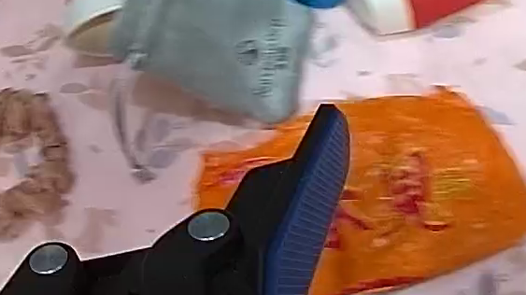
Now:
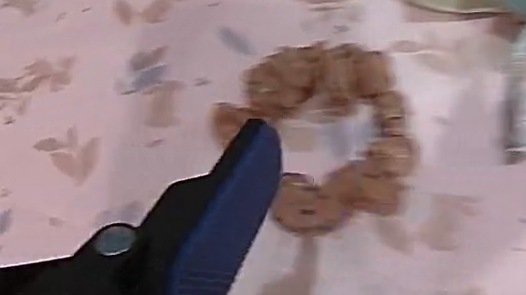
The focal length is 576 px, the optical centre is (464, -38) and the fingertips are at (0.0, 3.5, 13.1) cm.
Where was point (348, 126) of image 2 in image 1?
[27, 154]
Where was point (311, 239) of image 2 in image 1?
out of view
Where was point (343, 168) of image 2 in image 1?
[13, 188]
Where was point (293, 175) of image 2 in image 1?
out of view
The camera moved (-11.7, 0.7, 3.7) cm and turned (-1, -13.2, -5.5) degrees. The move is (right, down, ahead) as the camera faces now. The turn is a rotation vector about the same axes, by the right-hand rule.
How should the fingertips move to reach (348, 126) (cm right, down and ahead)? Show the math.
In image 1: (27, 154)
Lens distortion: too large to triangulate
Estimated depth ≈ 20.9 cm
Right of the camera ≈ -4.4 cm
Down from the camera ≈ 6.2 cm
Offset = (right, down, depth) - fingertips = (-4.4, 6.2, 20.9) - (0.0, 3.5, 13.1) = (-4.4, 2.7, 7.8) cm
Between the fingers? no
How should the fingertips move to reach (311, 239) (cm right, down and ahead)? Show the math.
In image 1: out of view, so can't triangulate
Estimated depth ≈ 17.7 cm
Right of the camera ≈ -5.3 cm
Down from the camera ≈ 9.5 cm
Offset = (right, down, depth) - fingertips = (-5.3, 9.5, 17.7) - (0.0, 3.5, 13.1) = (-5.3, 6.0, 4.6) cm
Between the fingers? no
